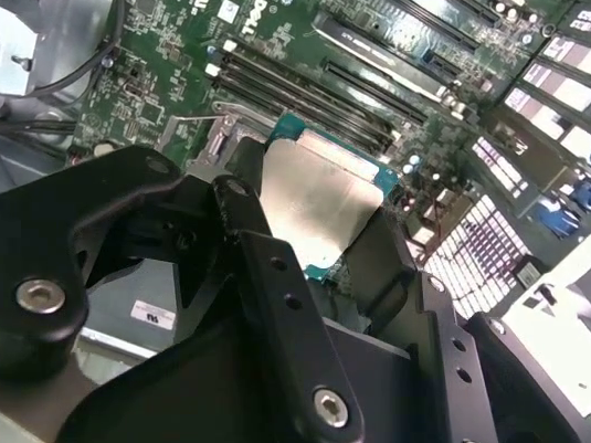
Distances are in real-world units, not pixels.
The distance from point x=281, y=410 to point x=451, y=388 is 4 centimetres.
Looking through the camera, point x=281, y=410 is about 6 centimetres away.
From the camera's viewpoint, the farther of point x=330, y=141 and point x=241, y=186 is point x=330, y=141.
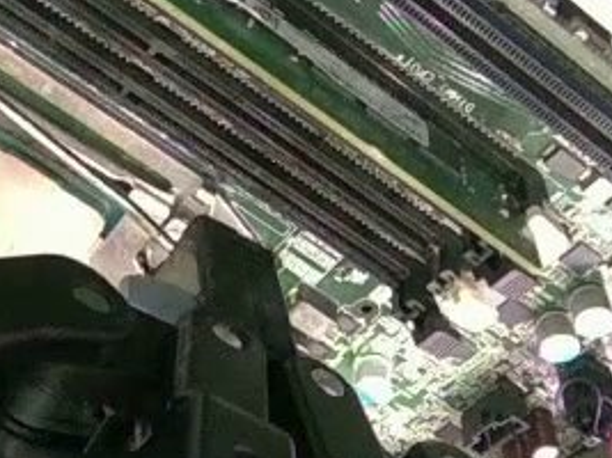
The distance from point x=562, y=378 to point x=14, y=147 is 13 centimetres.
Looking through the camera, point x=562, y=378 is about 22 centimetres away.
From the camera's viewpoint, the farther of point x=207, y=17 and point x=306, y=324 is point x=306, y=324.
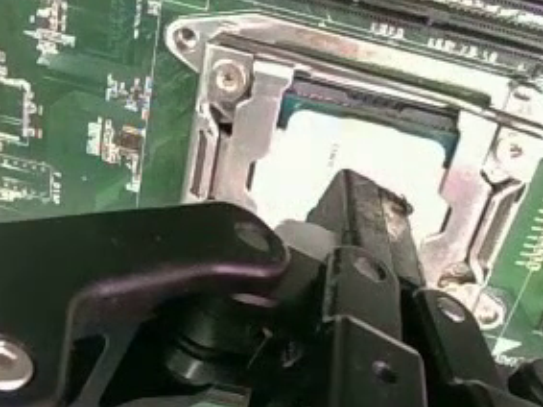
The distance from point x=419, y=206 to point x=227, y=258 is 10 centimetres.
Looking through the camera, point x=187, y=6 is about 18 centimetres away.
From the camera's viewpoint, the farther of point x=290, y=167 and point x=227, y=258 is point x=290, y=167.
